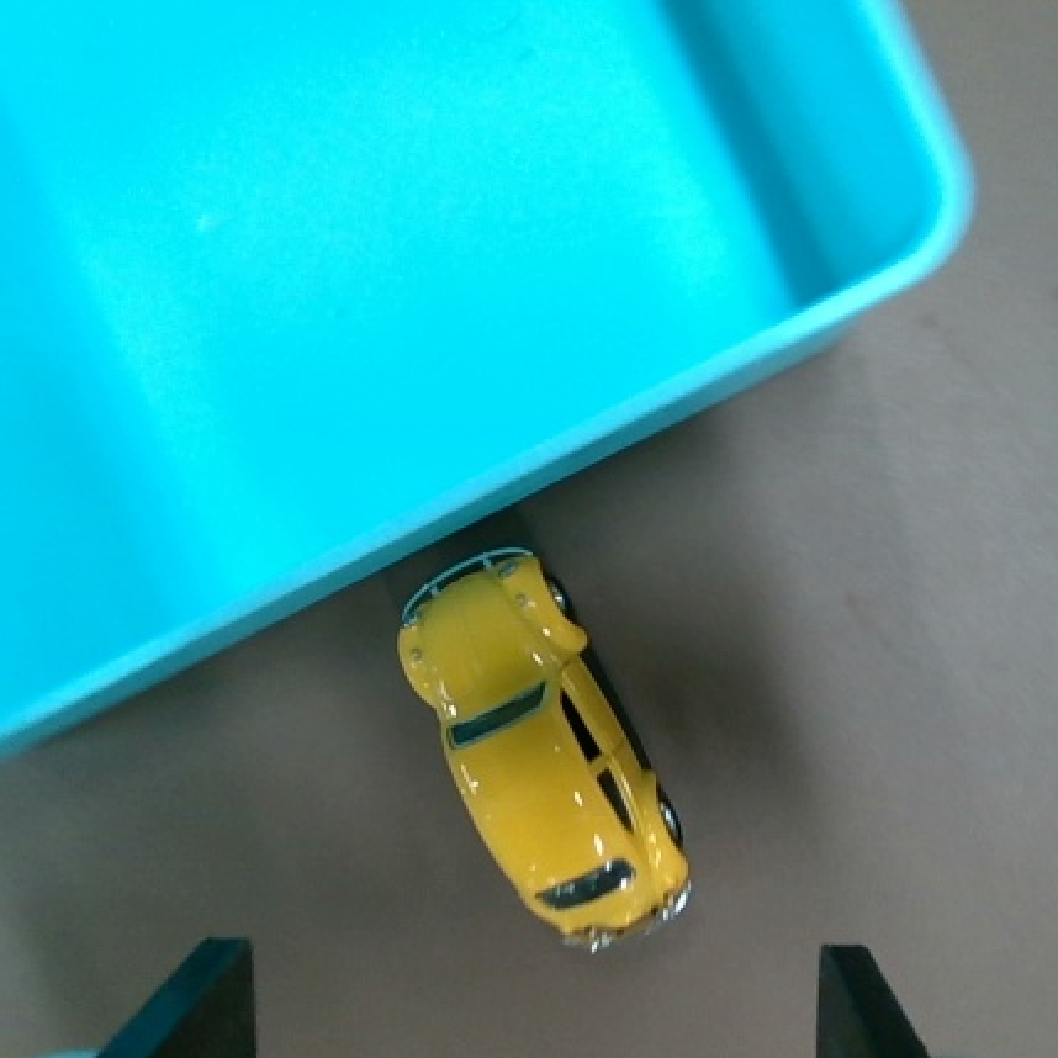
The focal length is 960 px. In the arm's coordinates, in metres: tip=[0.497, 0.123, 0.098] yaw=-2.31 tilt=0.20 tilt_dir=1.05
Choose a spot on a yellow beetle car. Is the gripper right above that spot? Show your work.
Yellow beetle car: pixel (556, 783)
Going straight down, the gripper lands at: (617, 810)
Error right in the image ≈ -0.014 m
Error up in the image ≈ 0.008 m
Image right, in the arm's axes = (cos(yaw), sin(yaw)) = (cos(-2.31), sin(-2.31)) = (-0.674, -0.739)
Image up, in the arm's axes = (-sin(yaw), cos(yaw)) = (0.739, -0.674)
Move = error right * image right + error up * image up = -0.014 * (-0.674, -0.739) + 0.008 * (0.739, -0.674) = (0.015, 0.005) m
Target = tip + move = (0.497, 0.123) + (0.015, 0.005) = (0.512, 0.128) m
Distance to move = sqrt(0.015^2 + 0.005^2) = 0.016 m
Lined up (within 0.02 m)? 0.016 < 0.02, so yes
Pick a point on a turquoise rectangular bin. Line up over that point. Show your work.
Turquoise rectangular bin: pixel (205, 302)
Going straight down, the gripper lands at: (617, 810)
Error right in the image ≈ -0.124 m
Error up in the image ≈ 0.136 m
Image right, in the arm's axes = (cos(yaw), sin(yaw)) = (cos(-2.31), sin(-2.31)) = (-0.674, -0.739)
Image up, in the arm's axes = (-sin(yaw), cos(yaw)) = (0.739, -0.674)
Move = error right * image right + error up * image up = -0.124 * (-0.674, -0.739) + 0.136 * (0.739, -0.674) = (0.184, 0.000) m
Target = tip + move = (0.497, 0.123) + (0.184, 0.000) = (0.681, 0.123) m
Distance to move = sqrt(0.184^2 + 0.000^2) = 0.184 m
Lined up before moving (within 0.02 m)? 0.184 >= 0.02, so no
